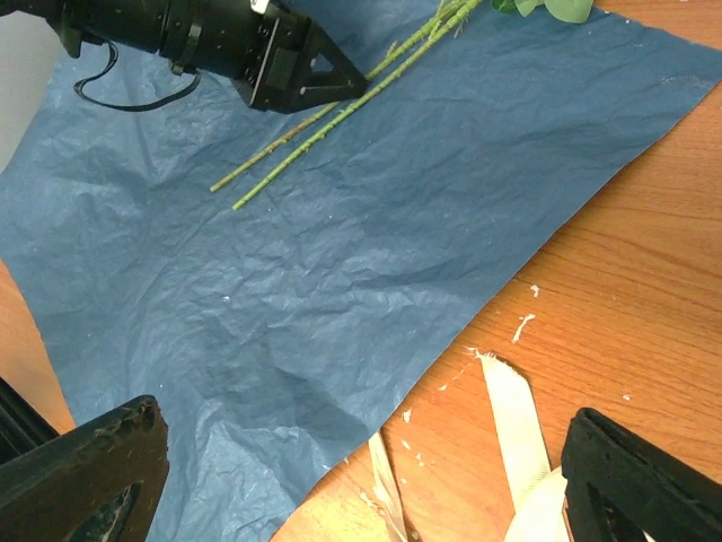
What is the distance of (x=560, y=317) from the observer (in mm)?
256

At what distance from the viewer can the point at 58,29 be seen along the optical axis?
24.1 centimetres

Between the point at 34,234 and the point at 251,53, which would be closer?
the point at 251,53

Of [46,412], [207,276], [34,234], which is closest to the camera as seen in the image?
[207,276]

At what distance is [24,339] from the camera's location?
0.509 m

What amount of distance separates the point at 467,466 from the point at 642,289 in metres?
0.140

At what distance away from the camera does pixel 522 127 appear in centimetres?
29.6

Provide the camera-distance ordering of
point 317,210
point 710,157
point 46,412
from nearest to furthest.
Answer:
point 710,157 < point 317,210 < point 46,412

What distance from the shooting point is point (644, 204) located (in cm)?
25.2

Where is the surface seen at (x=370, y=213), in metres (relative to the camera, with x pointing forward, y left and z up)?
(0.329, -0.007, 0.041)

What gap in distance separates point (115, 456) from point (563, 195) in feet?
0.842

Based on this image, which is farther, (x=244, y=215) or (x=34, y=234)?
(x=34, y=234)

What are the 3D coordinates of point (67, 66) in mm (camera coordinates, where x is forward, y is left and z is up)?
(466, 314, 217)

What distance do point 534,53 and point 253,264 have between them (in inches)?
10.59

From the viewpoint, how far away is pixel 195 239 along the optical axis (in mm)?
417

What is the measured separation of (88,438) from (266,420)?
25.4cm

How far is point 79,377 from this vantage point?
0.437 m

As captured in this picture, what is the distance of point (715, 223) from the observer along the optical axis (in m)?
0.234

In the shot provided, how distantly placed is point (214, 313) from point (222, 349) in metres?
0.035

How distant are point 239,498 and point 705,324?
313mm

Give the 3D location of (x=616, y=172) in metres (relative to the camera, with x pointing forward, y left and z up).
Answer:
(0.252, -0.147, 0.056)

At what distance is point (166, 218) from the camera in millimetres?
448

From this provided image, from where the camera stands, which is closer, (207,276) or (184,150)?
(207,276)
